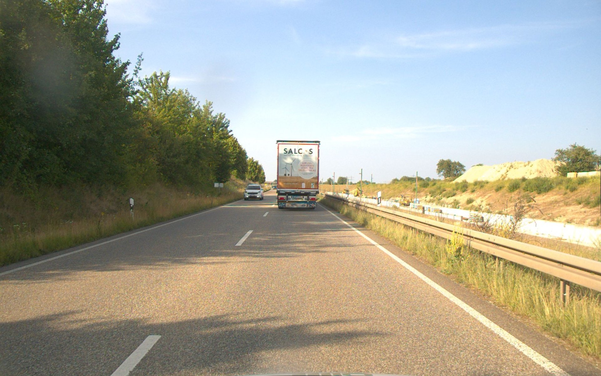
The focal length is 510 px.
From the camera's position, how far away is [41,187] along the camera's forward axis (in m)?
19.9

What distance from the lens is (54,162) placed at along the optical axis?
61.5ft

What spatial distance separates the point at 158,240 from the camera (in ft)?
47.1

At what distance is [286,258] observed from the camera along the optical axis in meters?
10.7

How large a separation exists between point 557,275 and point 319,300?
9.94 ft

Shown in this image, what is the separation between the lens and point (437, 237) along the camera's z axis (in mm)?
12270

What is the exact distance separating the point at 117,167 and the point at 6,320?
75.8ft

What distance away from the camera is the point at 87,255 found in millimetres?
11294

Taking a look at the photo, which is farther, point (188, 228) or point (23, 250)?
point (188, 228)

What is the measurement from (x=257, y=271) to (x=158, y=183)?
30.3 meters

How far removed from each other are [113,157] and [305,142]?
34.9ft

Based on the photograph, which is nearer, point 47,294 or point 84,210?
point 47,294

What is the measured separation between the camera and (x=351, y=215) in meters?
24.5

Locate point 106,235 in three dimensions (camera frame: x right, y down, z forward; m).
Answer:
(-5.83, 1.41, 14.84)

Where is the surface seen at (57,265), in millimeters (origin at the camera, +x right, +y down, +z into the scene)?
(-4794, 1487, 9762)

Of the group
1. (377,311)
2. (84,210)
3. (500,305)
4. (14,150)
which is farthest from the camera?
(84,210)

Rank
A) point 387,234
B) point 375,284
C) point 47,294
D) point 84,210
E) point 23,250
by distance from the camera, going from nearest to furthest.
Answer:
point 47,294 < point 375,284 < point 23,250 < point 387,234 < point 84,210

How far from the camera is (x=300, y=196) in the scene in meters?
33.1

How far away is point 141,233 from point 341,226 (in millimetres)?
7307

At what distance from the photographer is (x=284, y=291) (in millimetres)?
7449

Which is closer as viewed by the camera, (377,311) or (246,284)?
(377,311)

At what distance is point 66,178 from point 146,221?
198 inches

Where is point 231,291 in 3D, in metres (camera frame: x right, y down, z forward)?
(-1.09, 1.49, 7.45)
